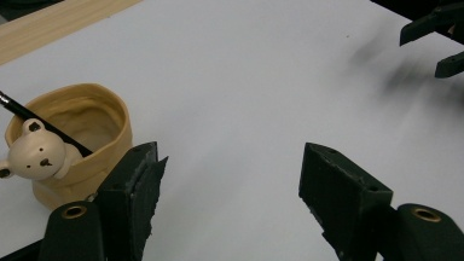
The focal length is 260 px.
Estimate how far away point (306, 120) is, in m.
0.308
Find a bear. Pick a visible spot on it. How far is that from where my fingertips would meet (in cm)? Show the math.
Where the fingertips would meet: at (231, 160), depth: about 11.2 cm
Bear: at (41, 157), depth: about 13.6 cm
Ahead = object depth - fingertip depth = 13.6 - 11.2 = 2.4 cm
Right of the fingertips: about -9.7 cm
Down from the fingertips: about 0.0 cm
Straight-line distance = sqrt(ahead^2 + right^2 + down^2) = sqrt(2.4^2 + (-9.7)^2 + 0.0^2) = 10.0 cm
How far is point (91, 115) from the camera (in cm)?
21.8
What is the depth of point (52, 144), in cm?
14.0
